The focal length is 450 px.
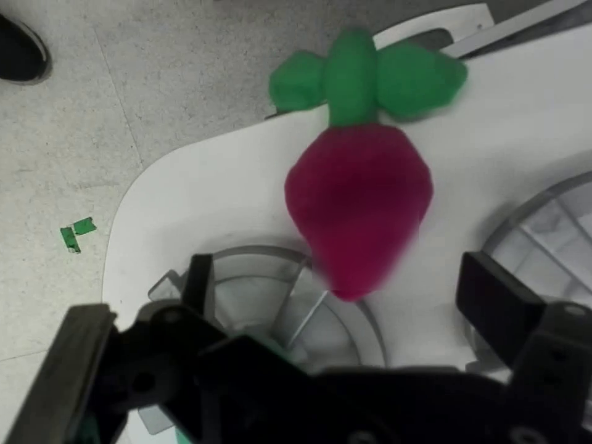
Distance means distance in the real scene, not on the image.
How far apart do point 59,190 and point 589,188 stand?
758mm

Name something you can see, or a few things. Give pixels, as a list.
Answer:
- green toy [181,437]

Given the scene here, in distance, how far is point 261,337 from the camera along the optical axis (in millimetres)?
221

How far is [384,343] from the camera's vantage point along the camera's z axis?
23.7 centimetres

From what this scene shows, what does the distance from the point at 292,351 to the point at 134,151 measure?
576mm

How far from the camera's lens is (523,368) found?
0.091 m

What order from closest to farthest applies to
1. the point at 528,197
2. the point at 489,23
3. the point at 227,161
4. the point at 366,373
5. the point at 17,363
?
the point at 366,373, the point at 528,197, the point at 227,161, the point at 489,23, the point at 17,363

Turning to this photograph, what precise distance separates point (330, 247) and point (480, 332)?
0.203ft

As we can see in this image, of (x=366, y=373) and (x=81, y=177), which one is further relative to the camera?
(x=81, y=177)

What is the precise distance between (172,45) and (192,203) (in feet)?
1.697

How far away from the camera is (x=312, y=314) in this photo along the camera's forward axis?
21.5cm

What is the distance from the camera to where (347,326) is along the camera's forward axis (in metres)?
0.224

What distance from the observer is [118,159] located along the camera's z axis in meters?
0.717

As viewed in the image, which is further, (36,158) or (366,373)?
(36,158)

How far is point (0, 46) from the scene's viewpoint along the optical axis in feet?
2.145

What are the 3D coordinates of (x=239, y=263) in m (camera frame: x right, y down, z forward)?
(-0.030, 0.022, 0.233)

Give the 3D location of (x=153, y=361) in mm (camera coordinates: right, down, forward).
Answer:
(-35, 35, 110)

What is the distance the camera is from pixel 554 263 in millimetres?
202
